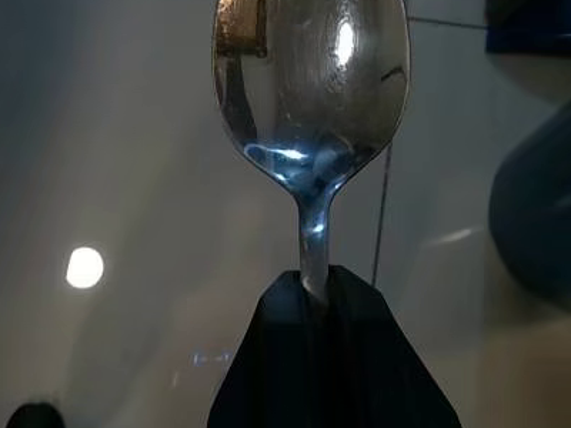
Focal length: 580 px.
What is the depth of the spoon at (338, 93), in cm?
11.5
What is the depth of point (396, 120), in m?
0.115
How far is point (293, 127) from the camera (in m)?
0.113
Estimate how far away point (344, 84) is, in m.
0.113
